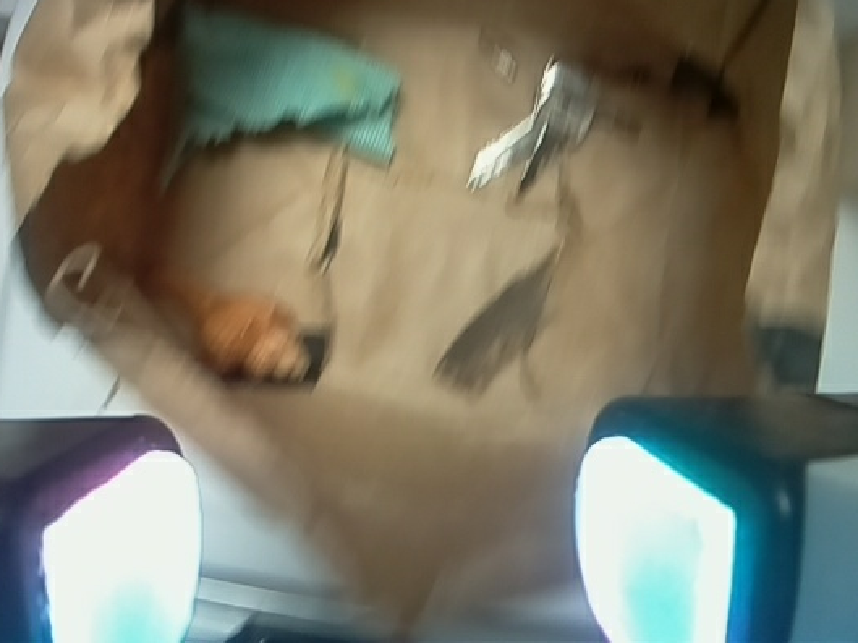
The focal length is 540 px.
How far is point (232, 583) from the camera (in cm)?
23.2
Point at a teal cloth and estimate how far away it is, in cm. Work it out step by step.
Position in the image: (259, 75)
Edge pixels: (189, 76), (397, 97)
Size in pixels = sqrt((397 - 189)^2 + (97 - 76)^2) = 209 px
Real size ≈ 8.9 cm
Depth = focal length * real size / size in pixels = 540 * 8.9 / 209 = 23.0 cm
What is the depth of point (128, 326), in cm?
12.2
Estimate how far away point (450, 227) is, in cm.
24.5
